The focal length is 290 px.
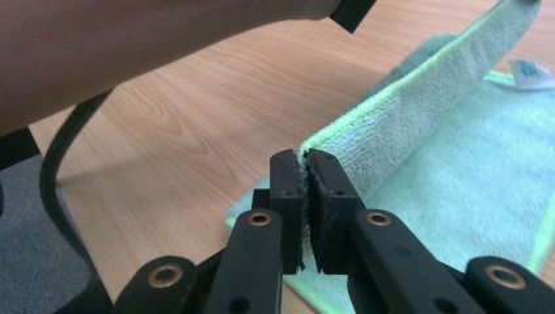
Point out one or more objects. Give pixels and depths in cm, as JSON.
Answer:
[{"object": "small white tag", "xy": [532, 73], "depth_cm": 22.2}]

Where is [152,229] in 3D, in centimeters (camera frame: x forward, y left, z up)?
(18.4, 8.1, -4.7)

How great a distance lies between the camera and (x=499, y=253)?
0.146 m

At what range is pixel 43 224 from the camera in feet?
3.460

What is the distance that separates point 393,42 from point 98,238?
1.095 ft

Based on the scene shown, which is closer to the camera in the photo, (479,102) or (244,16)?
(244,16)

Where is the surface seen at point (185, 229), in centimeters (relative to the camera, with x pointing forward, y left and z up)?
(18.1, 5.8, -4.7)

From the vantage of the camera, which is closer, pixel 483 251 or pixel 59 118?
pixel 483 251

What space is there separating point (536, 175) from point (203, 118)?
0.815 ft

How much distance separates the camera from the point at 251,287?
0.166ft

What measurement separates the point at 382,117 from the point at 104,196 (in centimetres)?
20.0

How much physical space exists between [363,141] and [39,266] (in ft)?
3.957

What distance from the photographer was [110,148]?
249 millimetres

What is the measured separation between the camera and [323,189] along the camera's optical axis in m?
0.079

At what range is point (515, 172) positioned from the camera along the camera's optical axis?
0.178 metres

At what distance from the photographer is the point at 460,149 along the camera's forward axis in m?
0.196

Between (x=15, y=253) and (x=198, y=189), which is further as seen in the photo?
(x=15, y=253)

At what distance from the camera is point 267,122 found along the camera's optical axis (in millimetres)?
246
